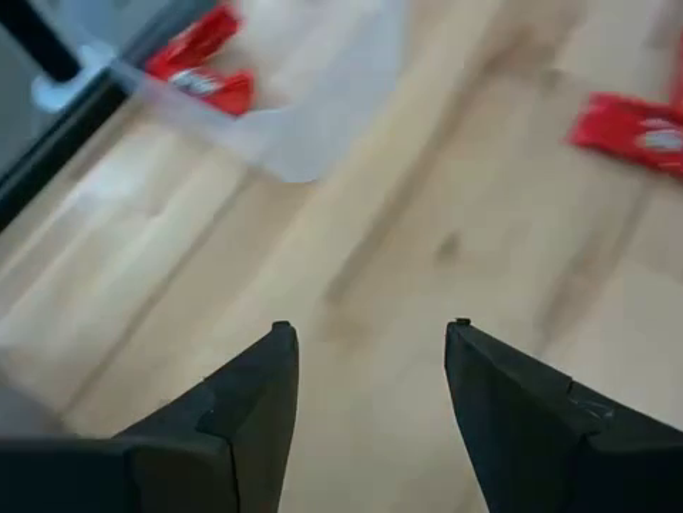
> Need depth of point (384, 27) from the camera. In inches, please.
~14.1 in
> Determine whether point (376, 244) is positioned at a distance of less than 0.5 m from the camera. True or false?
true
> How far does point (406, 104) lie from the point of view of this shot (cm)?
~32.4 cm
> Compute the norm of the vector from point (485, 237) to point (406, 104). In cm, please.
~11.3 cm
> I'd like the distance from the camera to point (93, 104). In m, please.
~0.342 m
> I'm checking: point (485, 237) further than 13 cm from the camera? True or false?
true
